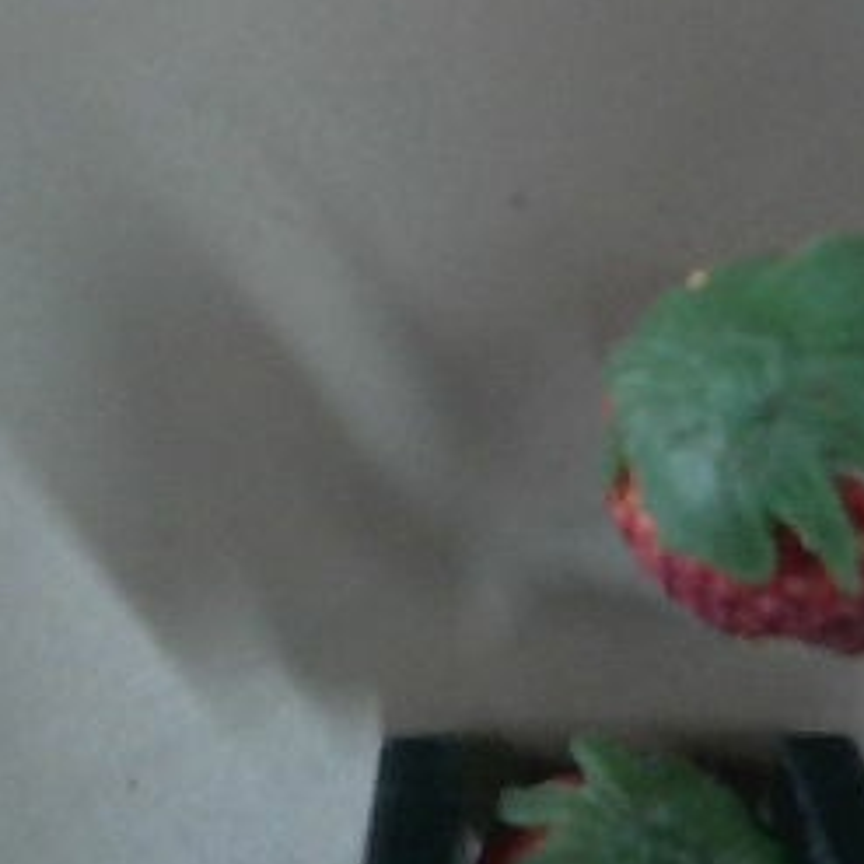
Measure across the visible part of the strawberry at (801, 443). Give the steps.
Actual span ≈ 3.0 cm
Edge pixels: (801, 250), (801, 638)
Span in the image = 638 - 250 = 388 px
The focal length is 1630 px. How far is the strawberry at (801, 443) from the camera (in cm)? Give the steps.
Depth = focal length * actual span / span in the image = 1630 * 3.0 / 388 = 12.6 cm
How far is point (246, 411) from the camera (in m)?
0.143
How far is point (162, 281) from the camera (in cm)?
14.1
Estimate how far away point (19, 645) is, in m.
0.147
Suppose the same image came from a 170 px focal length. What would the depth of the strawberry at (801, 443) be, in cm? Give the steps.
Depth = focal length * actual span / span in the image = 170 * 3.0 / 388 = 1.3 cm
